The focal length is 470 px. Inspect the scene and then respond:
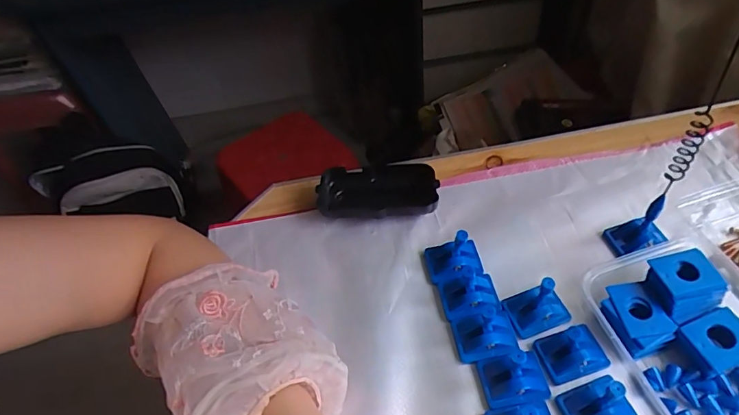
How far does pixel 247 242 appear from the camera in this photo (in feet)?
1.455

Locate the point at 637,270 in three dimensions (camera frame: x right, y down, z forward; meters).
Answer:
(0.204, 0.048, 0.354)

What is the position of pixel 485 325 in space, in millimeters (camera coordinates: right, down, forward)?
(85, 87, 347)

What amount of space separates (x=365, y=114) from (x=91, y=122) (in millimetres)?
848

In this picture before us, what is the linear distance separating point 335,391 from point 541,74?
1.026 metres

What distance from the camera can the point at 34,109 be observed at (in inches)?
48.47

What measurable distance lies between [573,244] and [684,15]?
0.599m

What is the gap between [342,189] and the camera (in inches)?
18.10

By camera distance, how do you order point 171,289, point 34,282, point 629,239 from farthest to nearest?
point 629,239 > point 171,289 > point 34,282

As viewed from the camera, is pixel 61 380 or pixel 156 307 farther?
pixel 61 380

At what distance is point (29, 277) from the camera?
28.6 centimetres

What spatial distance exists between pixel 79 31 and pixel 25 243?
102.1 centimetres

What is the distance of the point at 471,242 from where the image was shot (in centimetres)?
40.9

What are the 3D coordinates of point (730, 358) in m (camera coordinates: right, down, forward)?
(0.244, 0.102, 0.315)

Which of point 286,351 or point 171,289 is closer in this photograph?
point 286,351

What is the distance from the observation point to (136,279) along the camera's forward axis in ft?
1.111

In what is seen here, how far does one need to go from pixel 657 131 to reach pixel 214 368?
18.60 inches

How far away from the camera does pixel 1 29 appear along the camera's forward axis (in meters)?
1.075

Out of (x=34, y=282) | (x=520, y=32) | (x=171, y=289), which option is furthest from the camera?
(x=520, y=32)

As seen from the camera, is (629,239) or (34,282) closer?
(34,282)

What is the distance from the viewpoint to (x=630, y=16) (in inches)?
37.46

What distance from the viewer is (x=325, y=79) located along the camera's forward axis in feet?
5.008

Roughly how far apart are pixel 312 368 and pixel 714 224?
0.367 metres
